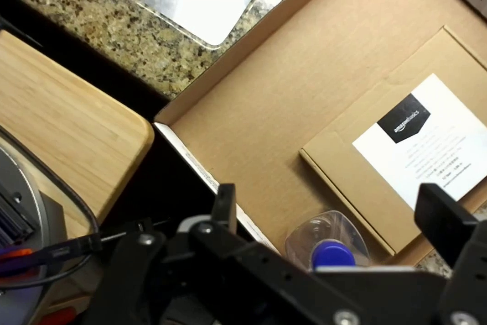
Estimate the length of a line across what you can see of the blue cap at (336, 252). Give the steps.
Real size ≈ 2.8 cm
Edges: (311, 255), (351, 251)
Apparent size = sqrt((351 - 311)^2 + (255 - 251)^2) = 40 px
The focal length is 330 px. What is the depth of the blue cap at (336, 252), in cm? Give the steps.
Distance = focal length * real size / apparent size = 330 * 2.8 / 40 = 23.1 cm
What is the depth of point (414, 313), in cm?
8.1
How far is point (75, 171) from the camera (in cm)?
33.6
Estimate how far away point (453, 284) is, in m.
0.08
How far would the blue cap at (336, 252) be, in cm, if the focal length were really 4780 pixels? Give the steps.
Distance = focal length * real size / apparent size = 4780 * 2.8 / 40 = 334.6 cm
